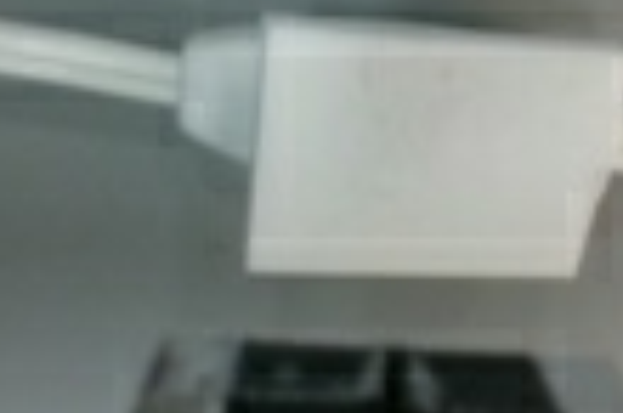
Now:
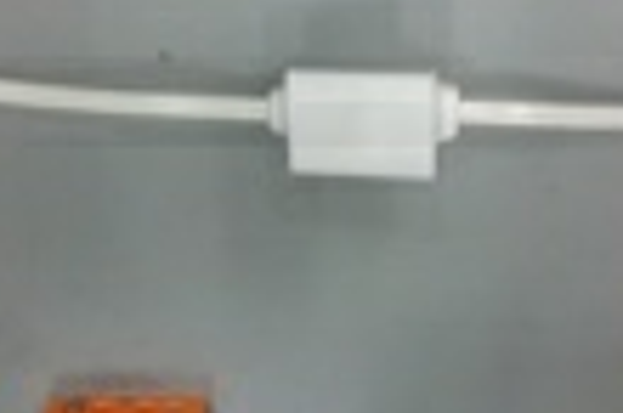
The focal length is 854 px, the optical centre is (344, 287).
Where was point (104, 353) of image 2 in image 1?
out of view
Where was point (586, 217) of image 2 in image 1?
out of view
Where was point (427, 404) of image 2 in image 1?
out of view
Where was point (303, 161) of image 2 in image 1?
[258, 225]
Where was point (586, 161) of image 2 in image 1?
out of view
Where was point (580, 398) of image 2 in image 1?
out of view
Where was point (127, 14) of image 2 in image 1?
out of view
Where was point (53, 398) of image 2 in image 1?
out of view
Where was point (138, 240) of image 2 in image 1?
out of view
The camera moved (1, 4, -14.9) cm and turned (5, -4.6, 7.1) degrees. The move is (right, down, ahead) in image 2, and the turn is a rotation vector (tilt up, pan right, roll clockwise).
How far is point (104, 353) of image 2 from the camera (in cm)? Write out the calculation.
In image 1: out of view, so can't triangulate
Estimated depth ≈ 31.1 cm
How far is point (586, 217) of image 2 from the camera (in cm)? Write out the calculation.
In image 1: out of view, so can't triangulate
Estimated depth ≈ 28.8 cm
